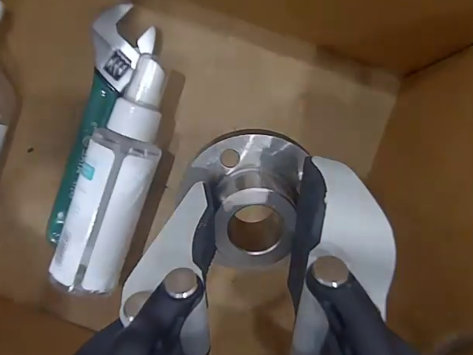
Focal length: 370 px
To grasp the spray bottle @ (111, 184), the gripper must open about 1.5 inches.
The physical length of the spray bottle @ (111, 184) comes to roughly 5.5 inches.
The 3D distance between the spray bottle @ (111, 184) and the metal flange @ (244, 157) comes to 3.7 inches.
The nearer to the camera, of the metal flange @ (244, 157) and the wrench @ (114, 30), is the metal flange.
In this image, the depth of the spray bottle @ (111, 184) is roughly 7.7 inches.
